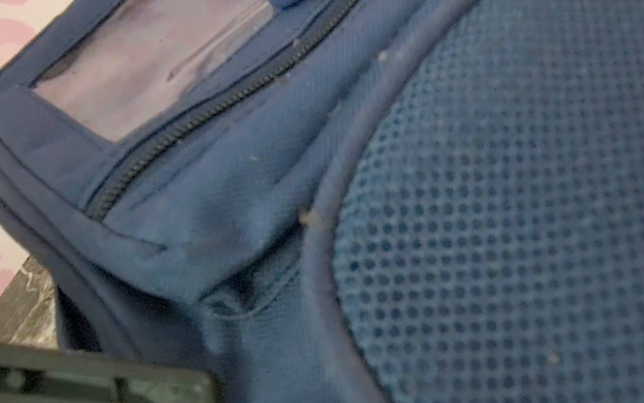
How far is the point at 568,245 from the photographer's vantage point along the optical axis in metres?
0.060

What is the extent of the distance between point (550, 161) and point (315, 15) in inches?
4.30

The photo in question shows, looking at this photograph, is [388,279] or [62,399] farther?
[62,399]

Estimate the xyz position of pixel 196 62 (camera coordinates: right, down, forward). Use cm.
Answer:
(-4.0, -4.2, 18.6)

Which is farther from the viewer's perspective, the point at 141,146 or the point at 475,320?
the point at 141,146

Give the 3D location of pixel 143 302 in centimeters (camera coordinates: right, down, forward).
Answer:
(-4.0, 2.3, 12.3)

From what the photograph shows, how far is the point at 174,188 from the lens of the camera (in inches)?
5.02

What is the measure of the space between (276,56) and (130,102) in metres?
0.060

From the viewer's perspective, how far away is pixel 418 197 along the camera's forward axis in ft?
0.233

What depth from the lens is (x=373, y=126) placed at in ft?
0.269

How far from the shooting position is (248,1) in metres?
0.199

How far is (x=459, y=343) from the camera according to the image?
0.197ft

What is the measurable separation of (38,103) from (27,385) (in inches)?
5.66

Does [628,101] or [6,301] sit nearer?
[628,101]

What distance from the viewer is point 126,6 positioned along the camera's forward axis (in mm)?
244

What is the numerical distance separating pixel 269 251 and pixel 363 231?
3.6 centimetres

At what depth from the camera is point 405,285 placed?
6.6cm

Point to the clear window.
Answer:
(180, 47)
